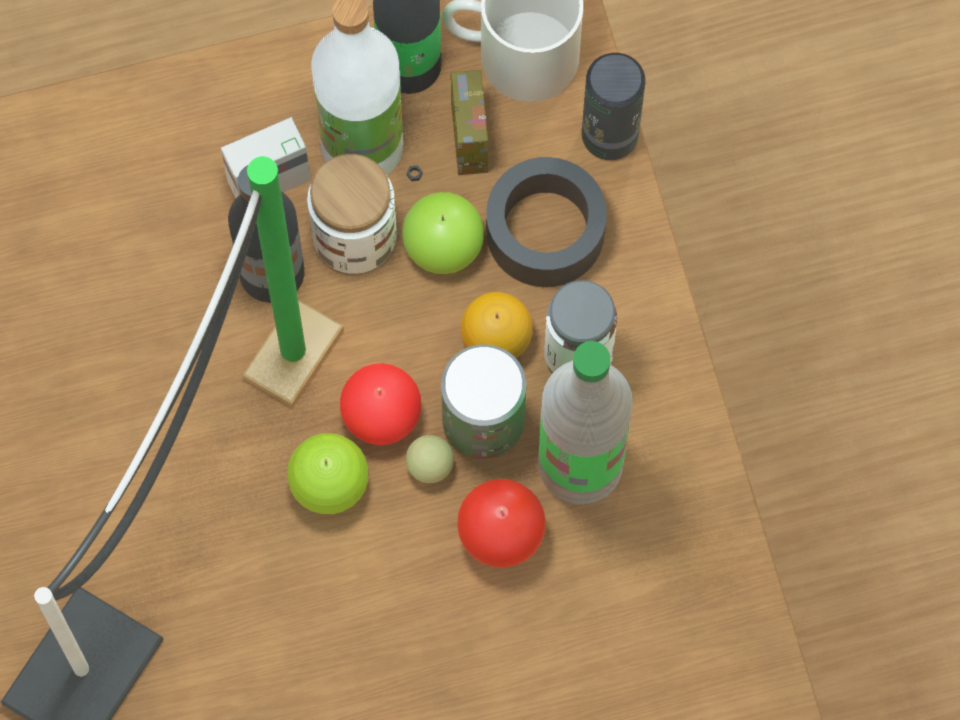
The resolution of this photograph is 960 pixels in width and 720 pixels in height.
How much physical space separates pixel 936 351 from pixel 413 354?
1.110m

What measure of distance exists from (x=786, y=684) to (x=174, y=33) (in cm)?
148.8

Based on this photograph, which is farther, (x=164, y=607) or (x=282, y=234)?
(x=164, y=607)

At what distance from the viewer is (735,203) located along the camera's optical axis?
391.8 cm

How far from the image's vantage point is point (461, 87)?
2.924 meters

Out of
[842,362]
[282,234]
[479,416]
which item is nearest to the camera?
[282,234]

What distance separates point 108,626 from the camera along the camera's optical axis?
111.58 inches

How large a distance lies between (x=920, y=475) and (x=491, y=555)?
111.9 cm

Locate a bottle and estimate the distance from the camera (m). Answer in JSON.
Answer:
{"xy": [584, 427], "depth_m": 2.692}

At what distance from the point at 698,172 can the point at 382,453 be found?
1133mm

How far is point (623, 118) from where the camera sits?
9.483ft

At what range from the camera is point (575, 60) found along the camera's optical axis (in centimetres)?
297.8

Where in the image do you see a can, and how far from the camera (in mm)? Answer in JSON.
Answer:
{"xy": [483, 401], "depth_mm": 2799}

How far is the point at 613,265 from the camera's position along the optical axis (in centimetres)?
295.5

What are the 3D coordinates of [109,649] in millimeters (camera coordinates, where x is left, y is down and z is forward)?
(324, 253, 2828)

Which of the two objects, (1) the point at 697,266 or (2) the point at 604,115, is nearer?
(2) the point at 604,115

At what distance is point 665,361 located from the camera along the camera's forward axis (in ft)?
9.602

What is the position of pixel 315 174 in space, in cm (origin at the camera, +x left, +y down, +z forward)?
(14.5, -16.4, 285.9)

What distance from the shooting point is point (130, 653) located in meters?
2.827
